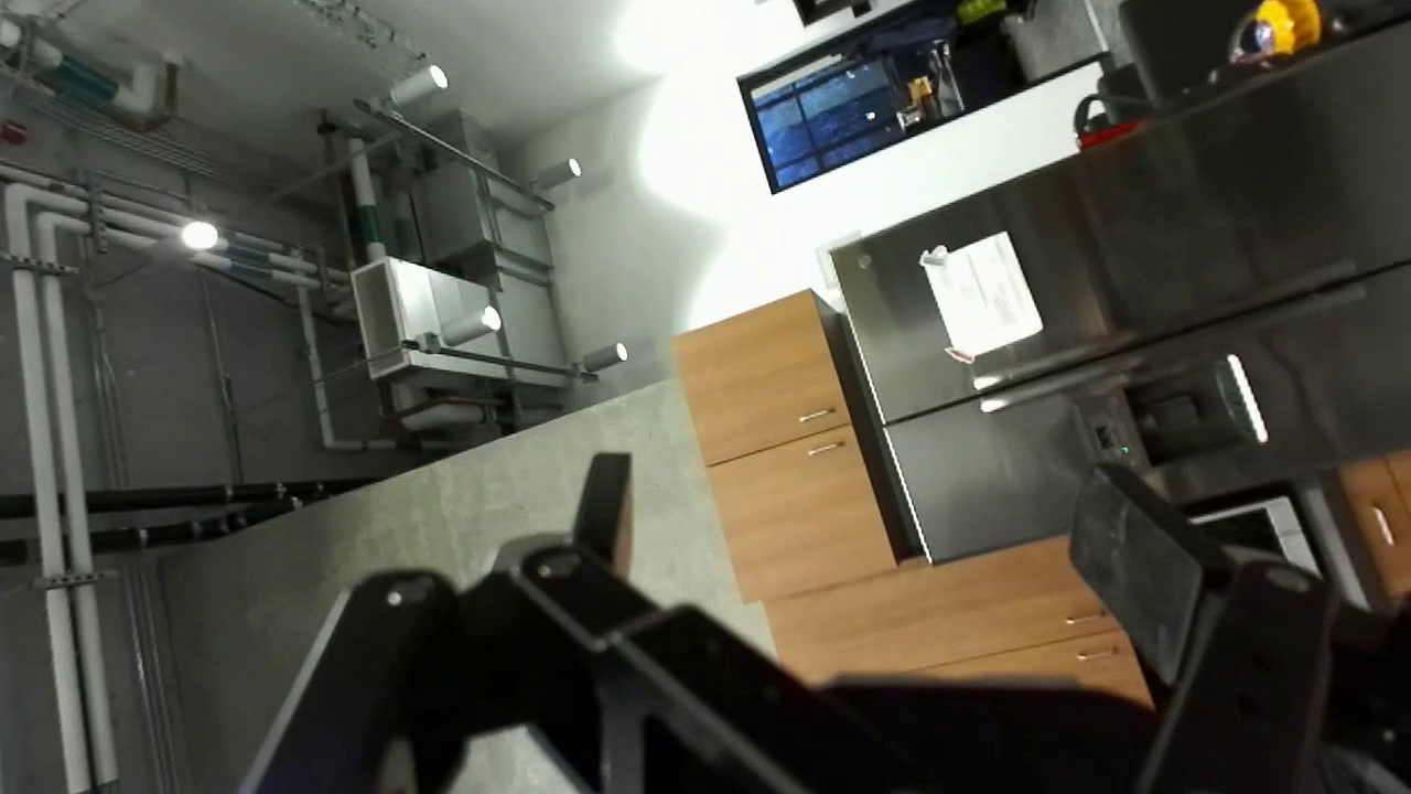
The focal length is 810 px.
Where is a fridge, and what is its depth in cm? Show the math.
Position in the image: (1139, 312)
Edges: (1120, 140), (1226, 493)
Size in pixels = √((1226 - 1120)² + (493 - 140)²) = 369 px
Physical size ≈ 78.6 cm
Distance = focal length · physical size / size in pixels = 810 · 78.6 / 369 = 172.5 cm
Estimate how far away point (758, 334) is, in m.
2.245
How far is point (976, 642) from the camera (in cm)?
202.2
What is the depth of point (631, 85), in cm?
492.1
